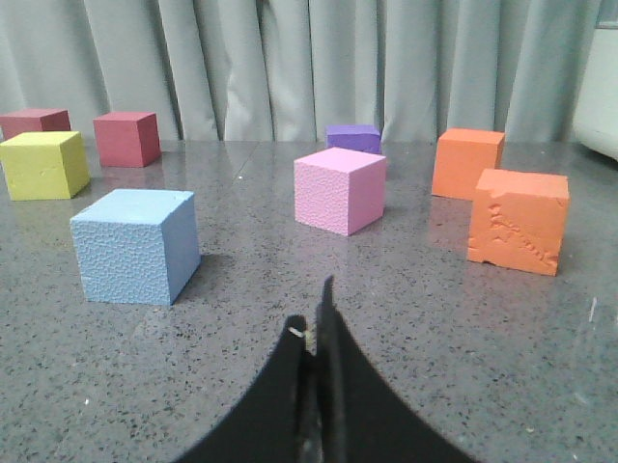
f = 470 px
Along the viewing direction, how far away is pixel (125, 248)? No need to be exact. about 0.31 m
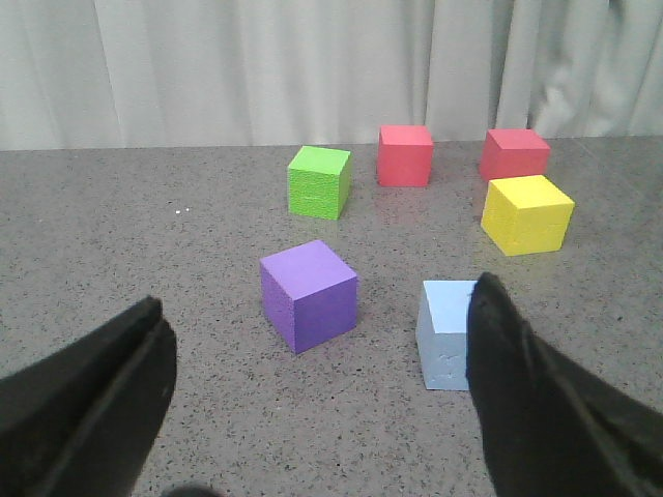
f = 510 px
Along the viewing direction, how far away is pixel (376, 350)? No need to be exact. about 0.42 m
